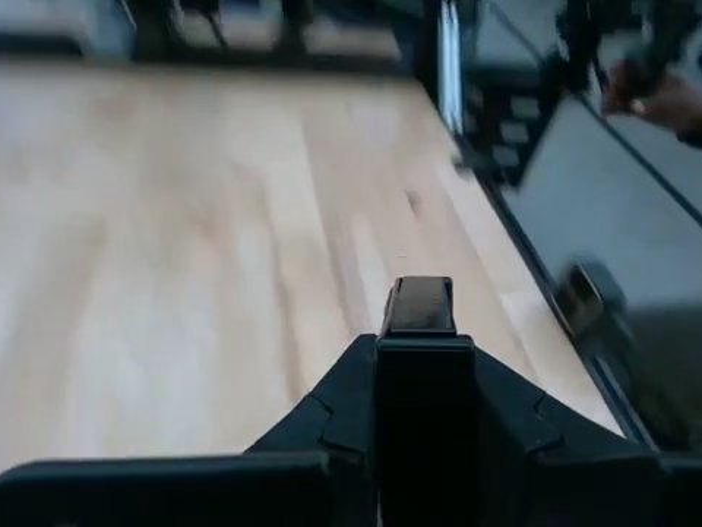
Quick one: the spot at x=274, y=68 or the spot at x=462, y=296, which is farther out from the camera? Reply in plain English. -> Between the spot at x=462, y=296 and the spot at x=274, y=68, the greater distance from the camera belongs to the spot at x=274, y=68.
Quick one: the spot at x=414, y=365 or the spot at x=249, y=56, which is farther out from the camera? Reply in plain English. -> Between the spot at x=249, y=56 and the spot at x=414, y=365, the greater distance from the camera belongs to the spot at x=249, y=56.
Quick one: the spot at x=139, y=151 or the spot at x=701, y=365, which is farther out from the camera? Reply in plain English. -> Between the spot at x=701, y=365 and the spot at x=139, y=151, the greater distance from the camera belongs to the spot at x=701, y=365.
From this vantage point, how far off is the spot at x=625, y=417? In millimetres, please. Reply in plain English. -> The photo places the spot at x=625, y=417 at a depth of 333 mm.
